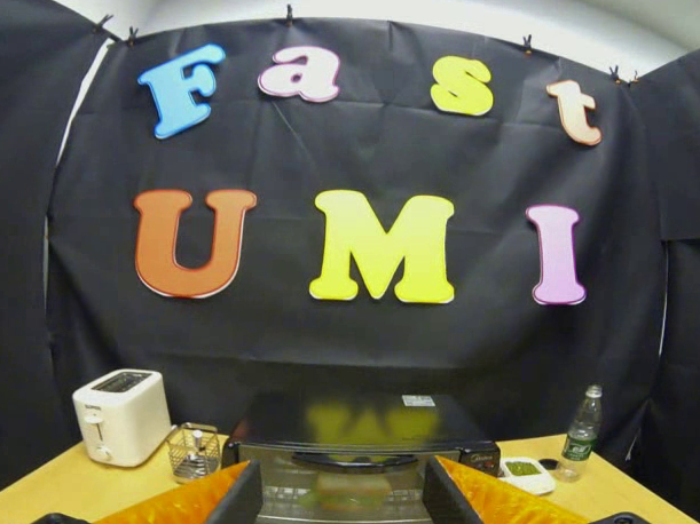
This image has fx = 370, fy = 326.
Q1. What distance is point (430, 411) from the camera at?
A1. Somewhere near 47.3cm.

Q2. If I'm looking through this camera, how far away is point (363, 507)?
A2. The camera is 35.8cm from point (363, 507).

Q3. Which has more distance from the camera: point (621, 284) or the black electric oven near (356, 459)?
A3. Point (621, 284) is further away.

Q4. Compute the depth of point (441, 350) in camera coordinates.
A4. It's roughly 76.0cm from the lens.

